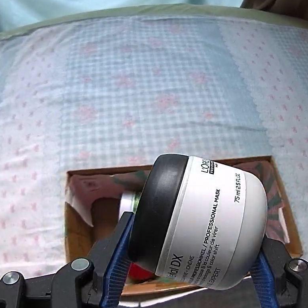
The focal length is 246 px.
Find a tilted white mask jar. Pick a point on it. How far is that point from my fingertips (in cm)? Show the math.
Where the fingertips would meet: pixel (189, 220), depth ≈ 13.1 cm
Tilted white mask jar: pixel (205, 219), depth ≈ 8.1 cm
Forward = object depth − fingertip depth = 8.1 − 13.1 = -5.0 cm
Right of the fingertips ≈ 0.6 cm
Down from the fingertips ≈ -1.3 cm
Distance = √(forward² + right² + down²) = √((-5.0)² + 0.6² + (-1.3)²) = 5.2 cm
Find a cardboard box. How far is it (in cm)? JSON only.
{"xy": [289, 226], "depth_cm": 33.3}
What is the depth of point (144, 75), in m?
0.534
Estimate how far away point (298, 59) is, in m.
0.648
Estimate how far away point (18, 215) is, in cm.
35.5
